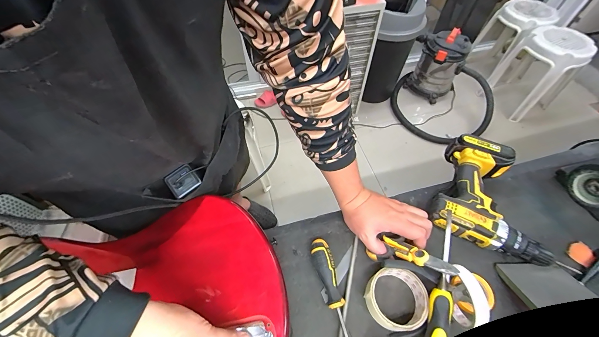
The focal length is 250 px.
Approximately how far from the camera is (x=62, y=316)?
216mm

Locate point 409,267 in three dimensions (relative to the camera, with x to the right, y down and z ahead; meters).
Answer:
(0.172, 0.155, 0.395)

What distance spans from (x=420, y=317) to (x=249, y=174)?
38.07 inches

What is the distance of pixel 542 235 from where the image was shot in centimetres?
47.2

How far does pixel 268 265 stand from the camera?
1.260 feet

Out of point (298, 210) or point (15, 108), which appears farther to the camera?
point (298, 210)

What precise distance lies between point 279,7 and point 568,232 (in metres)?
0.628

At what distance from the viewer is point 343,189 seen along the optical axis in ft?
1.476

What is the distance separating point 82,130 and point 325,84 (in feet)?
0.846

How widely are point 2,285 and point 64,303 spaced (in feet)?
0.156

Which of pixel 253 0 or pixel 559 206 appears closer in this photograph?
pixel 253 0

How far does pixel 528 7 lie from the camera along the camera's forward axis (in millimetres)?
1810

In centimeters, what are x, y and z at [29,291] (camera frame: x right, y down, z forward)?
(-23.0, 10.5, 21.6)

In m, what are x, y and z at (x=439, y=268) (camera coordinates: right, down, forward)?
(0.206, 0.147, 0.373)

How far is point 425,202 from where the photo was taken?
514 millimetres

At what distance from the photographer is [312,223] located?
0.490 metres

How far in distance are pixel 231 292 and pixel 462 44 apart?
1.897 metres

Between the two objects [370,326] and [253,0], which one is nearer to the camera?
[253,0]

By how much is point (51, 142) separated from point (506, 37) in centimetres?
294.2

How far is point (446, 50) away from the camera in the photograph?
155.8 cm

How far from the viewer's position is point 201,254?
1.302 ft

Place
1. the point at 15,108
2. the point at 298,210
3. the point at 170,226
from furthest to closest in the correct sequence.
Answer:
the point at 298,210, the point at 170,226, the point at 15,108

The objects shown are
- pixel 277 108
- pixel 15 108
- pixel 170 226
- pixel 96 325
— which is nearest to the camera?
pixel 15 108
